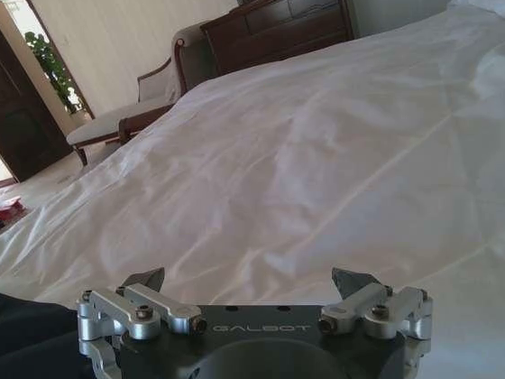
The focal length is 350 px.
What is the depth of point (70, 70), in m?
4.278
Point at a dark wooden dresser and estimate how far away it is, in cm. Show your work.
Position in the image: (299, 19)
Edge pixels: (209, 41), (345, 2)
Span in the image = √((345 - 209)² + (41 - 2)²) = 141 px
Real span ≈ 110.9 cm
Distance from the camera = focal length · real span / span in the image = 350 · 110.9 / 141 = 275.3 cm
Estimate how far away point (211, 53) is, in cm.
330.9
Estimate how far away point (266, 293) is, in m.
0.336
